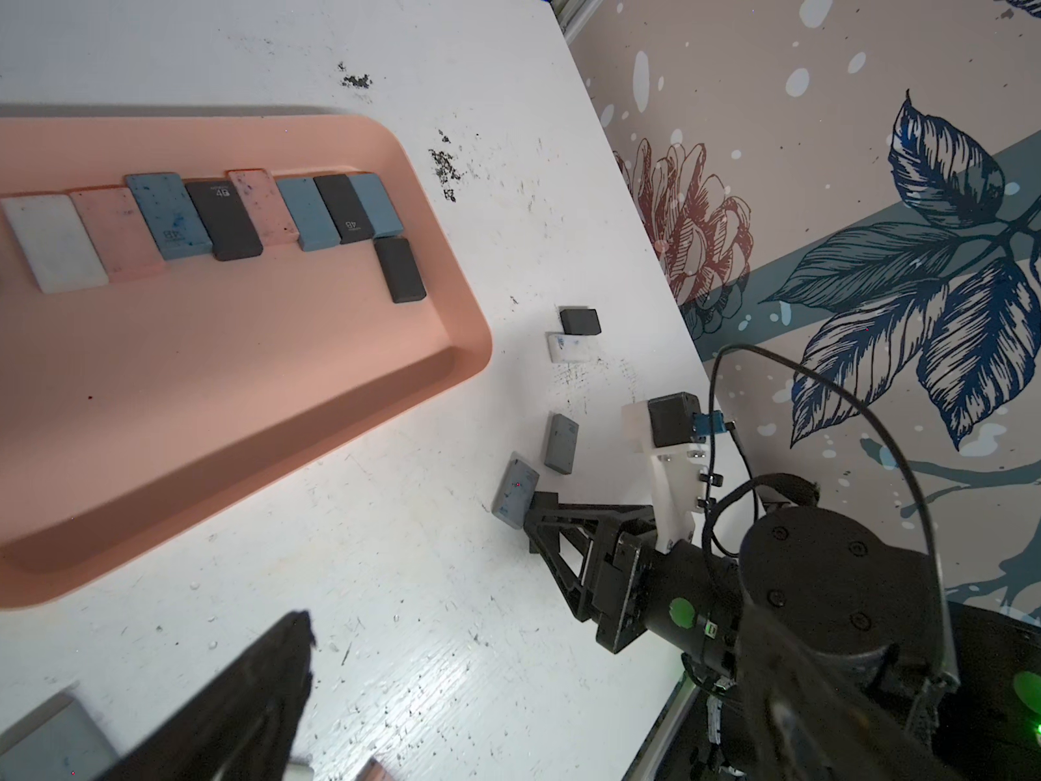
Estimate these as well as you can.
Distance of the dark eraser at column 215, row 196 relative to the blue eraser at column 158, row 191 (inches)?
Around 1.0 in, point to point.
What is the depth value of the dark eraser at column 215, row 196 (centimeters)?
Its depth is about 26.0 cm.
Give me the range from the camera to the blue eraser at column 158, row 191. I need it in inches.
Estimated at 9.6 in.
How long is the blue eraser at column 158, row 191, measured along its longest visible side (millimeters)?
Somewhere around 48 mm.
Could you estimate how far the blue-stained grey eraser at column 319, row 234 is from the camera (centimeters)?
It's about 29.2 cm away.
